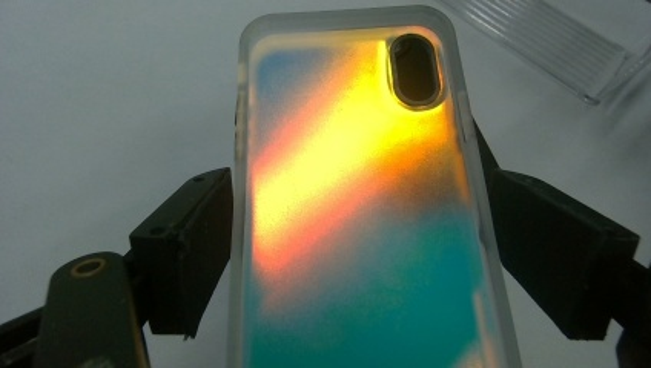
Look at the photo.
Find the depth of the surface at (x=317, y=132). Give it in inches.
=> The surface at (x=317, y=132) sits about 3.6 inches away.
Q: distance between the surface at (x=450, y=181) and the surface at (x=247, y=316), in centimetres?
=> 6.1 centimetres
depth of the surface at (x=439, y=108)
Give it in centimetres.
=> Roughly 9.0 centimetres.
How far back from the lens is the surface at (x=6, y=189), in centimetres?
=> It's about 16.7 centimetres away.
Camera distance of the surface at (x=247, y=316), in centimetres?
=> The camera is 8.1 centimetres from the surface at (x=247, y=316).
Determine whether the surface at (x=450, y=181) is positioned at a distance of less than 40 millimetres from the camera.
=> no
